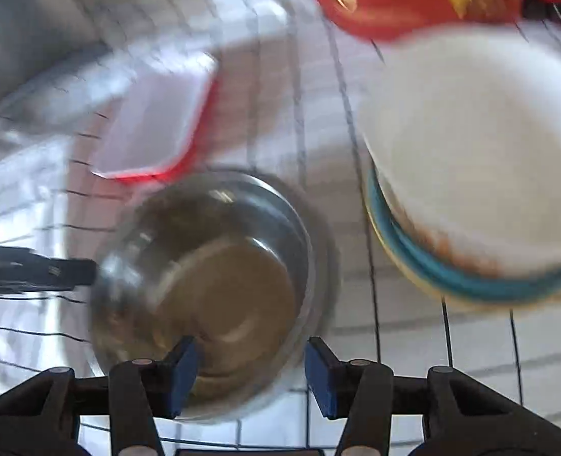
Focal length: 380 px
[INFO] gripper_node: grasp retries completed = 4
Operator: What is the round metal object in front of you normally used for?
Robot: A metal bowl like that is normally used for holding or mixing food.
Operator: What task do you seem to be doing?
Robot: I seem to be reaching for or handling the metal bowl among some other dishes.
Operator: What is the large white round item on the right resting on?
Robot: It seems to be resting on a stack of other round dishes, including a blue one.
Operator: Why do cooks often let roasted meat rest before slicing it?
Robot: Resting lets the meat hold on to more of its juices when it is cut.
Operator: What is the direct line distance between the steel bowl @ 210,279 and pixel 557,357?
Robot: 257 mm
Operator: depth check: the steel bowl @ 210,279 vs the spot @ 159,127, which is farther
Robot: the spot @ 159,127
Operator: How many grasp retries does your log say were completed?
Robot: The log says 4 grasp retries were completed.
